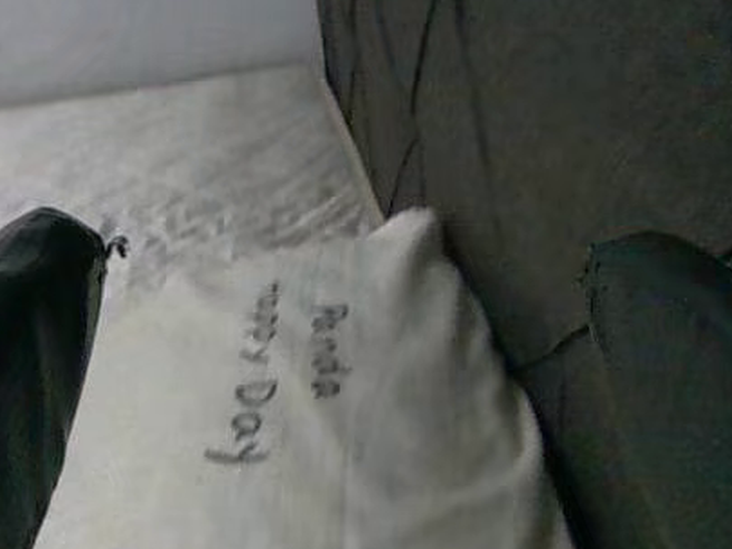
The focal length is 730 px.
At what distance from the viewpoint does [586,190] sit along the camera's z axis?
1.068ft

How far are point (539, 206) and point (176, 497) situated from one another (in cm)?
22.9

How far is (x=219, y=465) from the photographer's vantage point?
0.36 meters

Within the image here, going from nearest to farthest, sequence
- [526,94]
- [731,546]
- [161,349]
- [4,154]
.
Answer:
[731,546], [526,94], [161,349], [4,154]

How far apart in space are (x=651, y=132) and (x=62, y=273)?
236 mm

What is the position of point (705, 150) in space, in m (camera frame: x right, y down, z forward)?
(0.105, -0.039, 0.240)

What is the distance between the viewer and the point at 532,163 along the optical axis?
382mm

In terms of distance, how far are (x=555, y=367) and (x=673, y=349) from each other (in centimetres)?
31.9

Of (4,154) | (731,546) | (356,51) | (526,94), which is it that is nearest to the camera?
(731,546)

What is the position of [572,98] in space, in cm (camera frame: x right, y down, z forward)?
(8.9, -7.7, 32.6)

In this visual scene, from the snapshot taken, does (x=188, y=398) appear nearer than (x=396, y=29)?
Yes

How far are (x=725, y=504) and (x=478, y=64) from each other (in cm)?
38.7

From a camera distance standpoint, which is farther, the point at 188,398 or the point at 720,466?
the point at 188,398

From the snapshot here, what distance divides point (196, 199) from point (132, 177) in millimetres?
125

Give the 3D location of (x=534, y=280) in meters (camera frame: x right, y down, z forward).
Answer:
(0.089, 0.003, 0.406)

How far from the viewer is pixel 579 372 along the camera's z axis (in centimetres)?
36.3

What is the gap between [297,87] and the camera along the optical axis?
1.18 m

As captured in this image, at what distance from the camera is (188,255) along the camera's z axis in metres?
0.82

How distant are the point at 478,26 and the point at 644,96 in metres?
0.18

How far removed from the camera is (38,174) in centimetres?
101.3

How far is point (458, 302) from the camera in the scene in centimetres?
49.6

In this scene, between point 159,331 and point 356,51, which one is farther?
point 356,51

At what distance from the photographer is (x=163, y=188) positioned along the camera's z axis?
950mm
